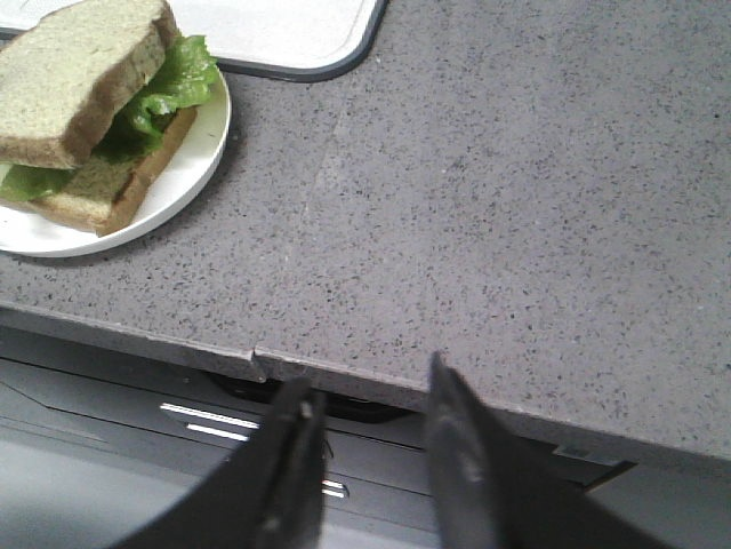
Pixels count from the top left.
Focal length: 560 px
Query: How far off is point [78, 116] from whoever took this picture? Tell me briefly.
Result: The camera is separated from point [78, 116] by 27.8 cm.
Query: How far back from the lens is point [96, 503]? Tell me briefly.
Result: Looking through the camera, point [96, 503] is about 109.7 cm away.
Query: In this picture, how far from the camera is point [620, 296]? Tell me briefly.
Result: The distance from the camera to point [620, 296] is 29.7 cm.
